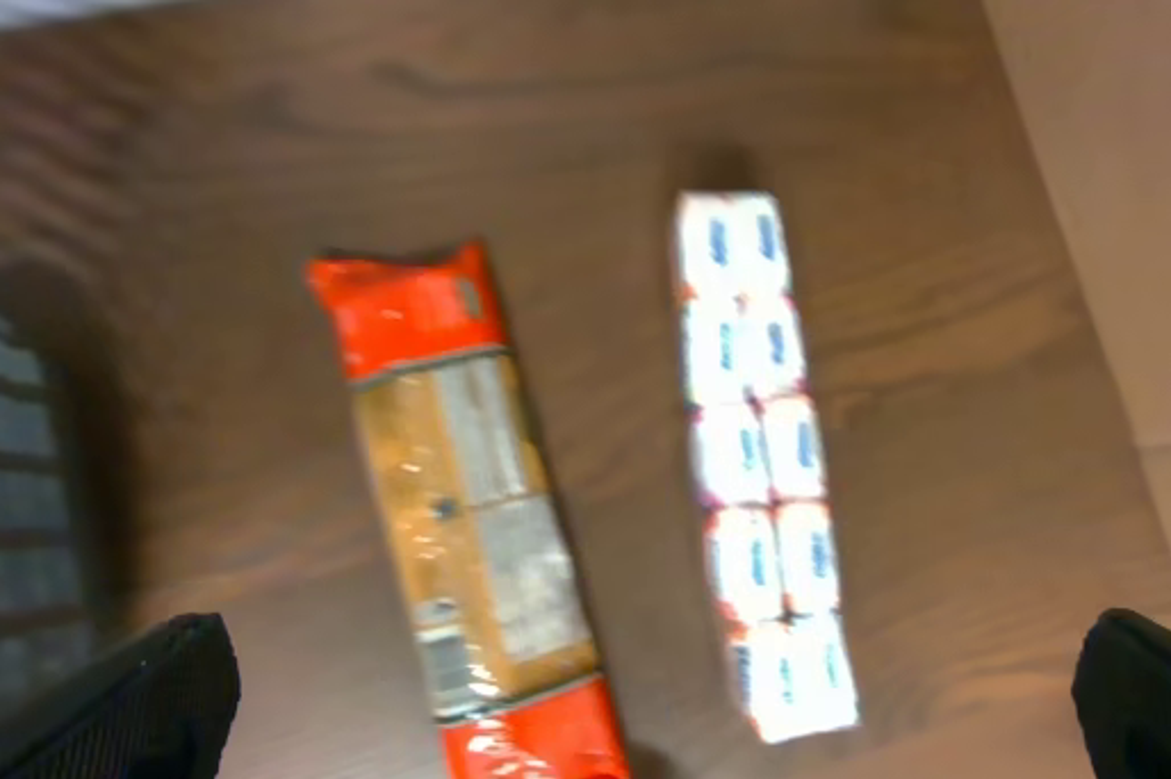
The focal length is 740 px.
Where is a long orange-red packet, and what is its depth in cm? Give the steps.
Position in the image: (459, 474)
Edges: (391, 551), (555, 505)
Apparent size = √((555 − 391)² + (551 − 505)²) = 170 px
Physical size ≈ 8.9 cm
Depth = focal length × physical size ÷ apparent size = 740 × 8.9 ÷ 170 = 38.7 cm
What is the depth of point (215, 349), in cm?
41.5
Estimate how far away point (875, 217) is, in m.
0.46
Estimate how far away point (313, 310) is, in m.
0.42
